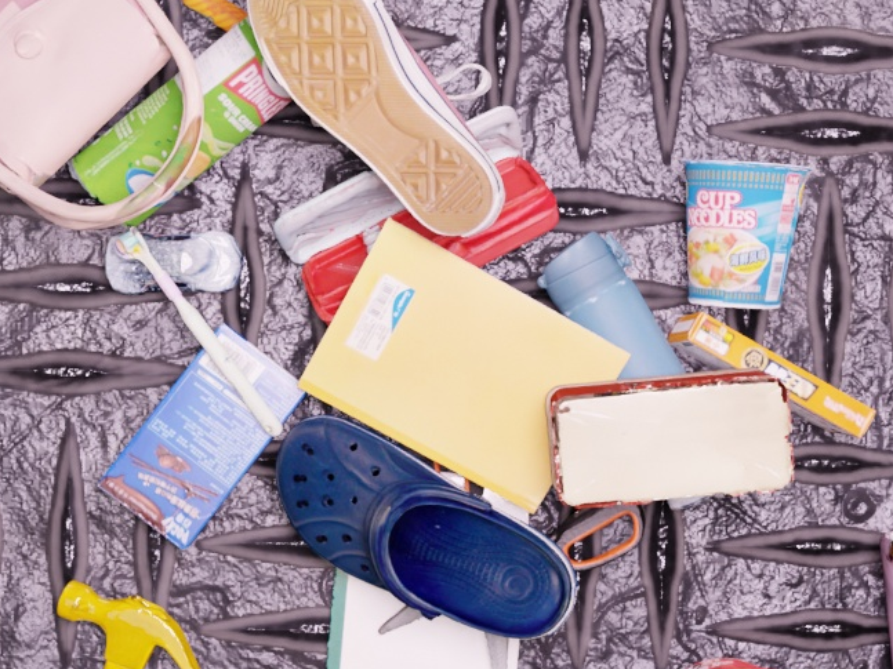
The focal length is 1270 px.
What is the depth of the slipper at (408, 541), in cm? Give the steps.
Edges: (280, 448), (562, 621)
Physical size parallel to the image plane ≈ 24.3 cm
Apparent size = √((562 − 280)² + (621 − 448)²) = 331 px
Depth = focal length × physical size / apparent size = 1270 × 24.3 / 331 = 93.2 cm
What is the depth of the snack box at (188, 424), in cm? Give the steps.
Edges: (265, 355), (140, 518)
Physical size parallel to the image plane ≈ 15.9 cm
Apparent size = √((265 − 140)² + (518 − 355)²) = 205 px
Depth = focal length × physical size / apparent size = 1270 × 15.9 / 205 = 98.5 cm
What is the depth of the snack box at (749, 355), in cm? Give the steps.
Edges: (675, 320), (868, 430)
Physical size parallel to the image plane ≈ 17.1 cm
Apparent size = √((868 − 675)² + (430 − 320)²) = 222 px
Depth = focal length × physical size / apparent size = 1270 × 17.1 / 222 = 97.8 cm
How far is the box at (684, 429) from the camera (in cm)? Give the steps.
Edges: (549, 450), (791, 426)
Physical size parallel to the image plane ≈ 17.4 cm
Apparent size = √((791 − 549)² + (450 − 426)²) = 243 px
Depth = focal length × physical size / apparent size = 1270 × 17.4 / 243 = 90.9 cm
